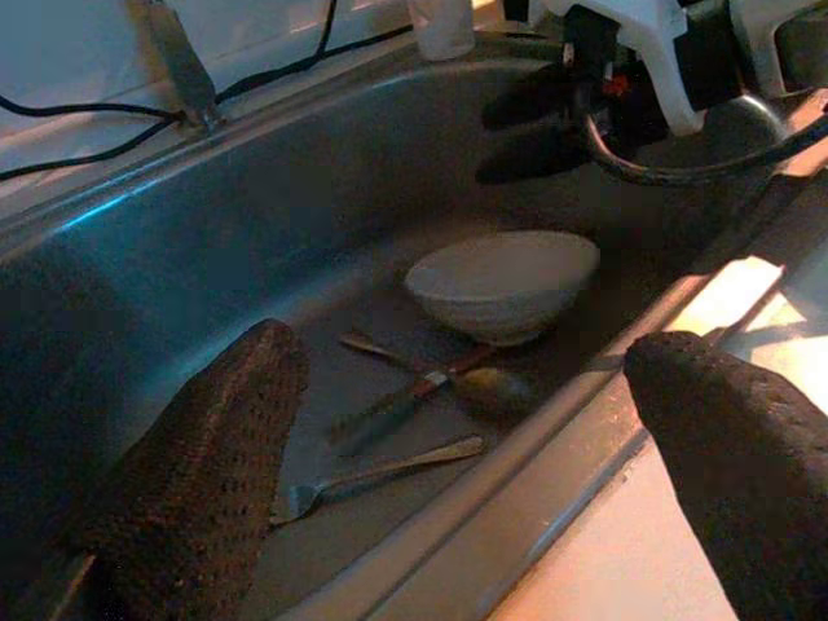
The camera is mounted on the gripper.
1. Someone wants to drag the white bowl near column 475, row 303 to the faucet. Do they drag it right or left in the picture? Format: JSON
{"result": "left"}
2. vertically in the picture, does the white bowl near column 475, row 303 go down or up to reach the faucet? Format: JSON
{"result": "up"}
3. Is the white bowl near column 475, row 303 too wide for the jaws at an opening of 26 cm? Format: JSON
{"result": false}
